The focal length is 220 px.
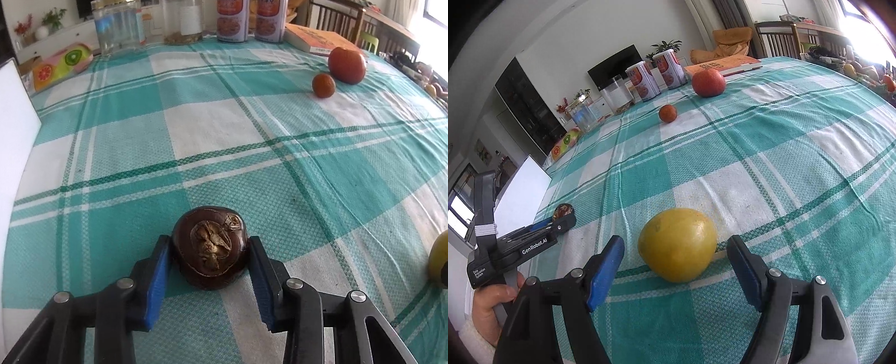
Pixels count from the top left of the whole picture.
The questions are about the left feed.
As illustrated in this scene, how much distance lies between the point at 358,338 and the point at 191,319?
8.4cm

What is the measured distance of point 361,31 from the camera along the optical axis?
4.660 ft

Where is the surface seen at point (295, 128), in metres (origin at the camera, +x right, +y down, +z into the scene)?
(0.070, -0.053, 0.203)

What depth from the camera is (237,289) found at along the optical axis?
11.1 centimetres

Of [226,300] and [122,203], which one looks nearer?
[226,300]

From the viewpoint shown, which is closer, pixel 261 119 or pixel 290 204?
pixel 290 204

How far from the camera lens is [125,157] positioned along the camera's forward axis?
168mm

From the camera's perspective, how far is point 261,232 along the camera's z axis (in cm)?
13.5

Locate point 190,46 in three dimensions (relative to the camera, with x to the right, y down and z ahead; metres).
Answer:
(-0.057, -0.247, 0.343)

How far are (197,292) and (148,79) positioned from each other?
26.0 centimetres

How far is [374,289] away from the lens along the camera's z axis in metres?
0.108

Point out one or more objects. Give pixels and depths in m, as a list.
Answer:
- fruit-print box (61, 65): 0.259 m
- large red-orange fruit (347, 65): 0.267 m
- book (313, 42): 0.365 m
- green checked tablecloth (246, 149): 0.180 m
- dark brown mangosteen (210, 252): 0.102 m

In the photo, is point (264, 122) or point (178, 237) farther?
point (264, 122)

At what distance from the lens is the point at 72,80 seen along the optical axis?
27.2 cm

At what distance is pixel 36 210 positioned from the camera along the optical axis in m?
0.129

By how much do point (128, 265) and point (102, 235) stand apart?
0.030 meters

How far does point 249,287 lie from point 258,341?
0.032 meters

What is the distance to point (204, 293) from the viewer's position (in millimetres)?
109
